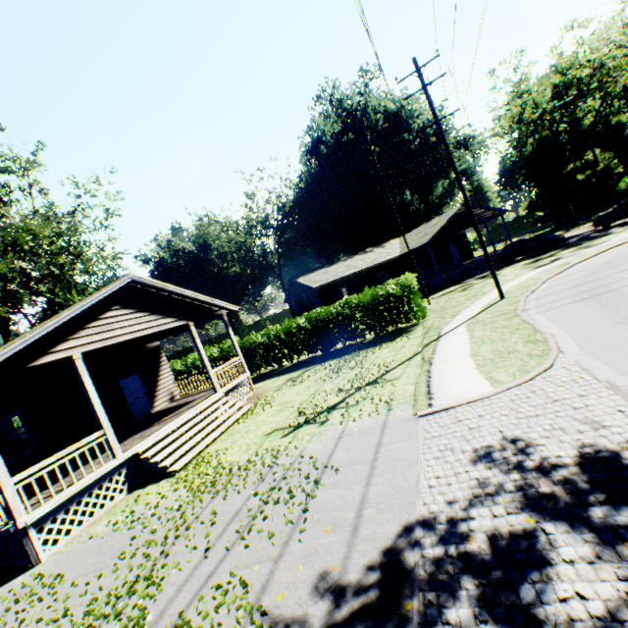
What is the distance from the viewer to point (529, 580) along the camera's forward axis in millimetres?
3039

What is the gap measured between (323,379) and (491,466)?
30.1ft

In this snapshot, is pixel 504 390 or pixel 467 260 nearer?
pixel 504 390

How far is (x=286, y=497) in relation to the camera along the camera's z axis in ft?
19.9

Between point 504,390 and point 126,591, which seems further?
point 504,390

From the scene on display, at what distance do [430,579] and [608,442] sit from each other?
3.11m

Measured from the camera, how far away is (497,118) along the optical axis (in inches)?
1316

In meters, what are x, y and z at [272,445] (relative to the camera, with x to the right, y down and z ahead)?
(-1.16, 3.68, 8.76)

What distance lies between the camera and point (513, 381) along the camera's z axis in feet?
22.4

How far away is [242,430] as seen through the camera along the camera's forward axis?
36.5 ft

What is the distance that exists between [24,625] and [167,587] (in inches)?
114

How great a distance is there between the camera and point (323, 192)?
4916 centimetres

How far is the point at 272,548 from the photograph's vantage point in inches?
192

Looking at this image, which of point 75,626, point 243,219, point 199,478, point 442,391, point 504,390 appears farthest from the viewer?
point 243,219

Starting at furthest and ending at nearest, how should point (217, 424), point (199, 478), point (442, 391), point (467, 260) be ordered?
point (467, 260)
point (217, 424)
point (199, 478)
point (442, 391)

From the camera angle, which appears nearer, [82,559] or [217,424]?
[82,559]

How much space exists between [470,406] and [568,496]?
2.91m

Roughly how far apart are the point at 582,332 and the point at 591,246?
15.9 metres

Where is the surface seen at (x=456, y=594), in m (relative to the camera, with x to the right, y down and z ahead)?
(1.45, 2.85, 3.20)

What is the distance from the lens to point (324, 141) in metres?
53.8

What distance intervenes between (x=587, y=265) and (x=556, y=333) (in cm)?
975

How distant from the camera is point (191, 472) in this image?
351 inches

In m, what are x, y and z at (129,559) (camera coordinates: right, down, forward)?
(-3.52, 4.67, 5.97)
